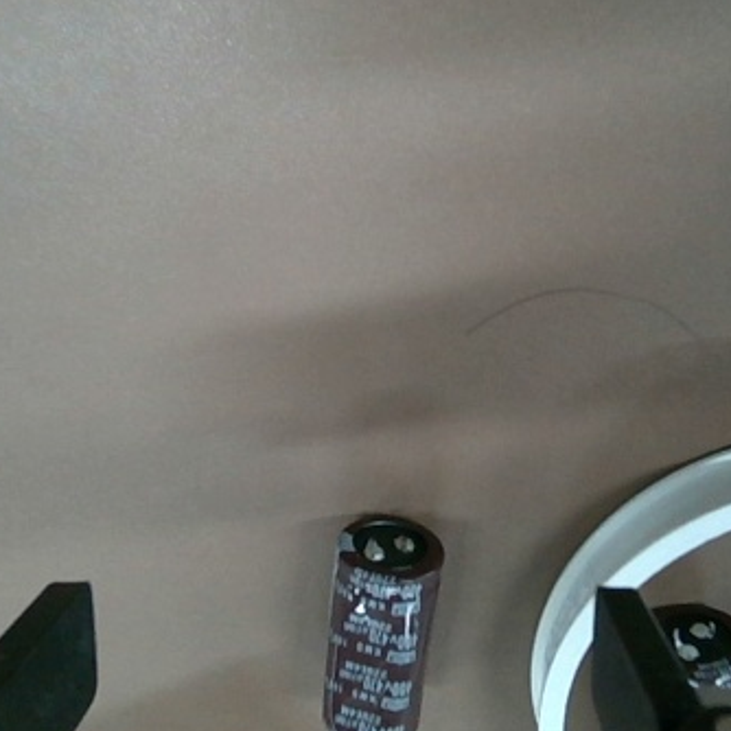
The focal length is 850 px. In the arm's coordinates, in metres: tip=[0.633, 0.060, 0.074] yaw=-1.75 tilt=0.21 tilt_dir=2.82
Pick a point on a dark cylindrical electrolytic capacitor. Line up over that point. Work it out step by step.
Dark cylindrical electrolytic capacitor: at (386, 554)
Going straight down, the gripper lands at: (368, 449)
Offset right in the image ≈ 0.006 m
Offset up in the image ≈ -0.023 m
Image right, in the arm's axes = (cos(yaw), sin(yaw)) = (cos(-1.75), sin(-1.75)) = (-0.178, -0.984)
Image up, in the arm's axes = (-sin(yaw), cos(yaw)) = (0.984, -0.178)
Move = offset right × image right + offset up × image up = 0.006 × (-0.178, -0.984) + (-0.023) × (0.984, -0.178) = (-0.024, -0.002) m
New position = tip + move = (0.633, 0.060) + (-0.024, -0.002) = (0.609, 0.058) m
Distance to move = √((-0.024)² + (-0.002)²) = 0.024 m
Lined up before moving (within 0.02 m)? 0.024 ≥ 0.02, so no
